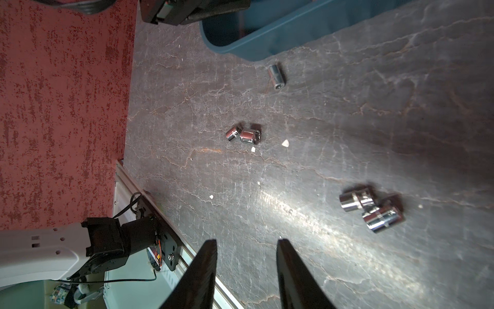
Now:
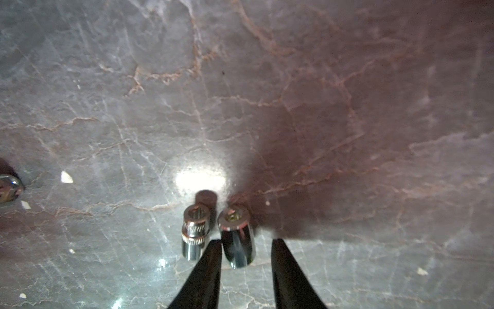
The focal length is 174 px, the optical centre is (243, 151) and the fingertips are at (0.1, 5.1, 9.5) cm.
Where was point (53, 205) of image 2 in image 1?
[268, 154]
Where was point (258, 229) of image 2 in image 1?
[404, 221]
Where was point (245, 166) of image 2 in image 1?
[412, 175]
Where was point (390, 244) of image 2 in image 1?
out of view
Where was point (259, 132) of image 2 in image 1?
[434, 157]
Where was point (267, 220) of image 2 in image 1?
[414, 218]
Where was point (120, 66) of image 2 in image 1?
[355, 100]
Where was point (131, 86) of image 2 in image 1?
[356, 111]
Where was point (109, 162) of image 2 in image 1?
[316, 143]
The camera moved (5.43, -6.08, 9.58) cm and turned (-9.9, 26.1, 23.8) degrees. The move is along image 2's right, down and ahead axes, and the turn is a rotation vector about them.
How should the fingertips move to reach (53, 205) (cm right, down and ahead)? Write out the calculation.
Same point in image 1: (268, 154)
Lens distortion: small
Corrected for the turn = (268, 154) rotated by (9.9, -26.1, -23.8) degrees = (181, 130)
Disparity in x = 181 − 53 = 128 px
Pixels from centre = 181 − 243 = -62 px
Depth = (focal length × move right − pixels from centre × move ahead) / disparity = (174 × 5.43 − (-62) × 9.58) / 128 = (944.82 − (-593.96)) / 128 = 1538.78 / 128 = 12.0 cm
Right of the camera ≈ -13.2 cm
Down from the camera ≈ 3.5 cm
Offset = (right, down, depth) − fingertips = (-13.2, 3.5, 12.0) − (0.1, 5.1, 9.5) = (-13.3, -1.6, 2.5) cm
Between the fingers? no
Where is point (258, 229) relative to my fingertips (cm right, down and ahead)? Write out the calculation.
Same point in image 1: (404, 221)
Lens distortion: small
Corrected for the turn = (404, 221) rotated by (9.9, -26.1, -23.8) degrees = (299, 138)
Disparity in y = 138 − 229 = -91 px
Pixels from centre = 138 − 151 = -13 px
Depth = (focal length × move down − pixels from centre × move ahead) / disparity = (174 × (-6.08) − (-13) × 9.58) / (-91) = (-1057.92 − (-124.54)) / (-91) = -933.38 / (-91) = 10.3 cm
Right of the camera ≈ 0.9 cm
Down from the camera ≈ 4.3 cm
Offset = (right, down, depth) − fingertips = (0.9, 4.3, 10.3) − (0.1, 5.1, 9.5) = (0.8, -0.8, 0.8) cm
Between the fingers? maybe
